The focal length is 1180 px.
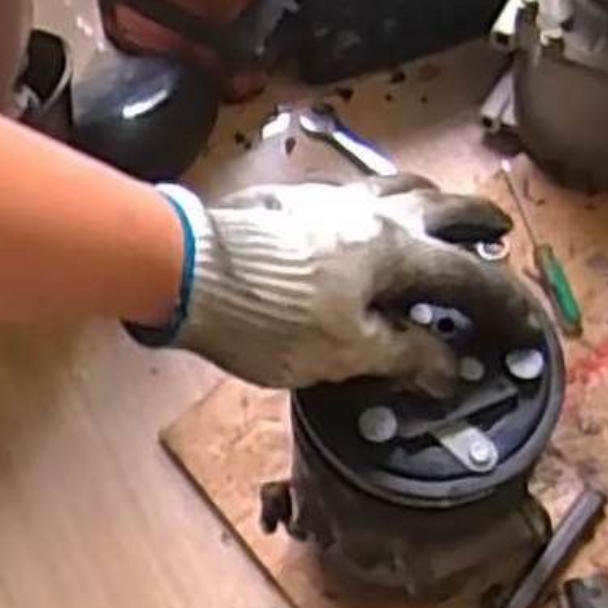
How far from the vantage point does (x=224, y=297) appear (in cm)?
43.2

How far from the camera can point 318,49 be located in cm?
79.4

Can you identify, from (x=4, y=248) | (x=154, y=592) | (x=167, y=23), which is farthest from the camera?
(x=167, y=23)

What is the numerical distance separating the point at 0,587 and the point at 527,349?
336 mm

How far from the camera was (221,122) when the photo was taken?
81.5cm

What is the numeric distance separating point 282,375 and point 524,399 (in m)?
0.111

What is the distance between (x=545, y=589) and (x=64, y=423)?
28.8 centimetres

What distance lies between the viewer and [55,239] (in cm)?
38.0

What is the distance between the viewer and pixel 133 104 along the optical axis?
2.513 feet

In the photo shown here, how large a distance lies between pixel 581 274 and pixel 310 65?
0.233 meters

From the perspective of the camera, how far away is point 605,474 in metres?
0.700

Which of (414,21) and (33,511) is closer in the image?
(33,511)

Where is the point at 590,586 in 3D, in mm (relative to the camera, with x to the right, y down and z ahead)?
(149, 145, 642)

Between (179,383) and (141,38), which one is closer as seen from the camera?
(179,383)

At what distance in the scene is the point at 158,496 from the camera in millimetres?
692

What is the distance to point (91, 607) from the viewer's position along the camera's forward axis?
0.664 m

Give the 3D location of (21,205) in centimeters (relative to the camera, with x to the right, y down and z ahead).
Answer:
(-9.0, -3.1, 36.9)

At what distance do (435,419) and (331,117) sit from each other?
380 millimetres

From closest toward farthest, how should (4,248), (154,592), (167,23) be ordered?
(4,248) < (154,592) < (167,23)

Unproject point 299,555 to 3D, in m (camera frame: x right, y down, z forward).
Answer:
(-0.003, 0.137, 0.669)

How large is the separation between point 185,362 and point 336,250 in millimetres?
295

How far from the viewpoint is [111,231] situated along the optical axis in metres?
0.389

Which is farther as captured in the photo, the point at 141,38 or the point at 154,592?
the point at 141,38
